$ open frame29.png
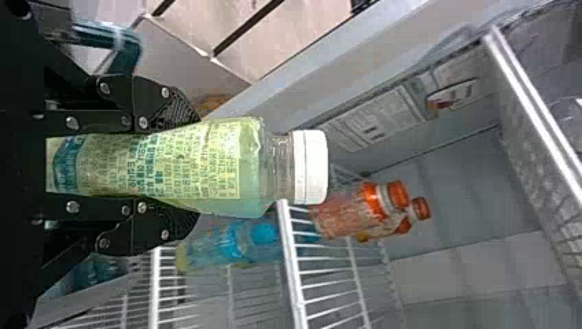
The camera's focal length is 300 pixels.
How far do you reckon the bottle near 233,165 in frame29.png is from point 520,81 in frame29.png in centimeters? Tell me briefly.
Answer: Estimated: 27.2 cm.
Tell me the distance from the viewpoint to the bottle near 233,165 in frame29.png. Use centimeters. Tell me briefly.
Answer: I'd estimate 13.7 cm.
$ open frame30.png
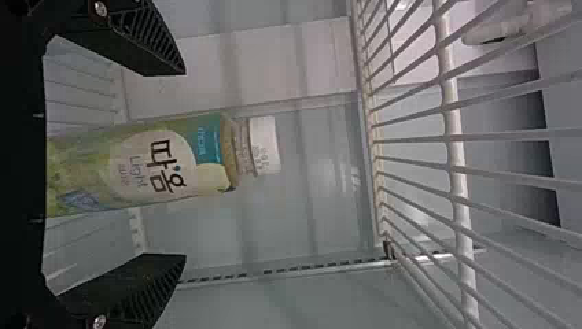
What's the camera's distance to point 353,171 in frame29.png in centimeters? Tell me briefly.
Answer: 63.8 cm or so.
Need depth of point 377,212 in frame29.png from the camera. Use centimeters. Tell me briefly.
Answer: It's 38.8 cm away.
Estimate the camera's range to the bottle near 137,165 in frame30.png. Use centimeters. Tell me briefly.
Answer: Depth: 17.9 cm.
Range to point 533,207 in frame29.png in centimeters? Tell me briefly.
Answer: That's 50.3 cm.
